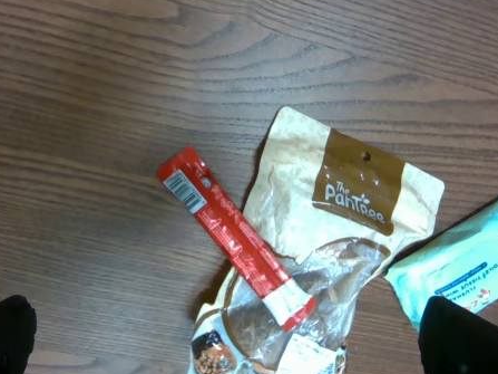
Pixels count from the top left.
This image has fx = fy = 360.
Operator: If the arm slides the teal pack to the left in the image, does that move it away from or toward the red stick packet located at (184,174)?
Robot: toward
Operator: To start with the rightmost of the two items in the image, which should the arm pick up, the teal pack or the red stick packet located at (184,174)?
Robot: the teal pack
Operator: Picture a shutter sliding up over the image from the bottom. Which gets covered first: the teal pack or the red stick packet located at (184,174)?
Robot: the teal pack
